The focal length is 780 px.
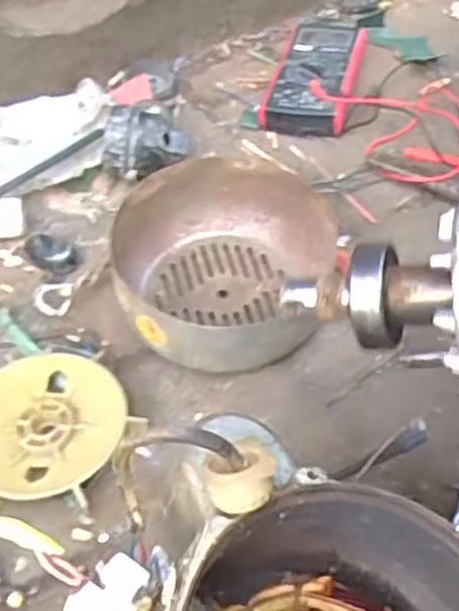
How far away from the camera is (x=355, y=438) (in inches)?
22.66

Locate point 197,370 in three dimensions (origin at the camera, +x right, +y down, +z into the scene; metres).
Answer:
(-0.024, 0.049, 0.606)

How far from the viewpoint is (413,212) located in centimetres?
73.1

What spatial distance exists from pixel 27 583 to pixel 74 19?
556mm

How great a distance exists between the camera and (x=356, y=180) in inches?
29.91

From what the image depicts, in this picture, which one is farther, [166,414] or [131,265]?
[131,265]

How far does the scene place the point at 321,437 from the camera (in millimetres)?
576

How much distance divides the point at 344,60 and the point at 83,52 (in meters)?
0.287

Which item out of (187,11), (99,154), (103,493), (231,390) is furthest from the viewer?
(187,11)

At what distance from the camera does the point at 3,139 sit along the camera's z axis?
29.60 inches

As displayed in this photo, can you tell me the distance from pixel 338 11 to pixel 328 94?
0.260 meters

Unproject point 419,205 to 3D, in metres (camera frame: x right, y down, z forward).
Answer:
(0.182, -0.097, 0.734)

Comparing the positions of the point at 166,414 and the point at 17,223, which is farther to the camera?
the point at 17,223

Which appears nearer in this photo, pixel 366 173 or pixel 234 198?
pixel 234 198

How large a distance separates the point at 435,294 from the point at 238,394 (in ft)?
1.009

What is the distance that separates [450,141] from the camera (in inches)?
31.52

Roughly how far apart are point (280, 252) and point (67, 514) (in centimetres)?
28.0

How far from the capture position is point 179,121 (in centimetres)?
83.4

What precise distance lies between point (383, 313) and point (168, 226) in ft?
1.276

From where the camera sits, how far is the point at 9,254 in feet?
2.308

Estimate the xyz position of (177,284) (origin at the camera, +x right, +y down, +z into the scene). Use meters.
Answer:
(-0.044, -0.019, 0.670)

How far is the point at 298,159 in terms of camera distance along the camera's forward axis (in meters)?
0.788

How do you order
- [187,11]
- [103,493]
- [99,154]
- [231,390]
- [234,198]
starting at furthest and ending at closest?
1. [187,11]
2. [99,154]
3. [234,198]
4. [231,390]
5. [103,493]
